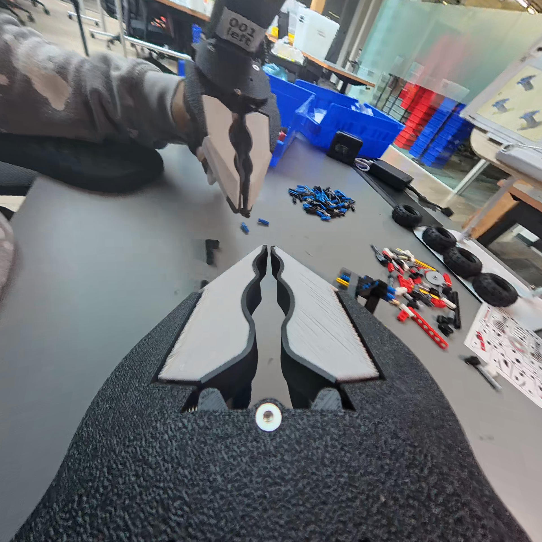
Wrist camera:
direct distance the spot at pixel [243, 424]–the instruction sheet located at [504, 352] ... 38 cm.
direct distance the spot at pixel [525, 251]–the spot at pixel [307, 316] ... 387 cm.
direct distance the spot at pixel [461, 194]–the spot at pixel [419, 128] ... 163 cm.
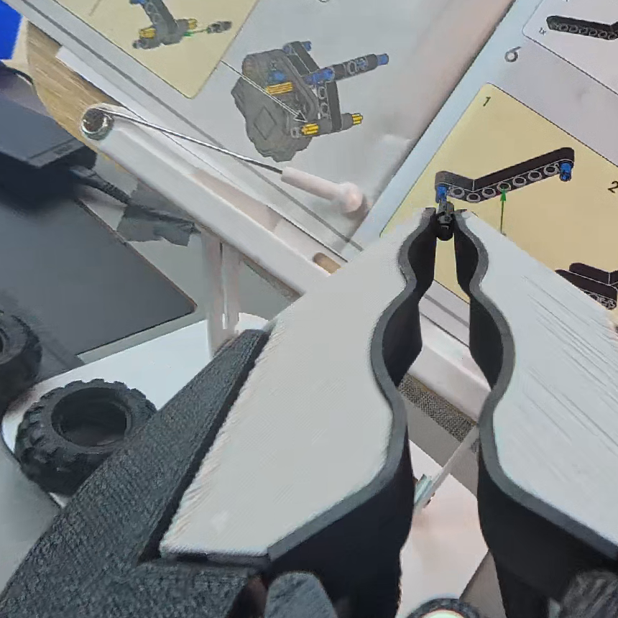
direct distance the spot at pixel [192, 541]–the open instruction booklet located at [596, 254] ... 15 cm.
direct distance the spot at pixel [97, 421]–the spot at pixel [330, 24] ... 22 cm.
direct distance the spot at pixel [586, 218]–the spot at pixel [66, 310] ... 31 cm.
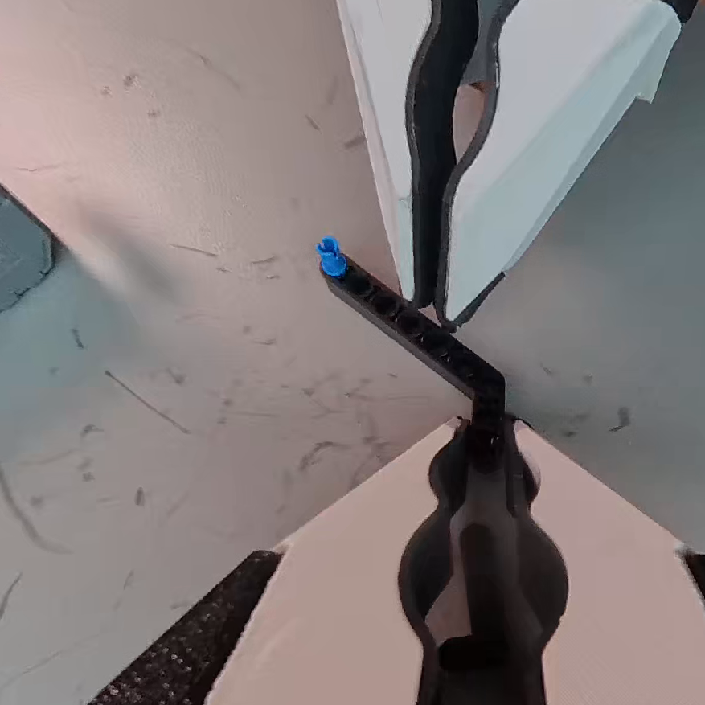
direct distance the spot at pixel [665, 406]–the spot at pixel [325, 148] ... 11 cm.
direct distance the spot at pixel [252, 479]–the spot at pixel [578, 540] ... 9 cm.
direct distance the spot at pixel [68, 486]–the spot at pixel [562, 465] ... 12 cm.
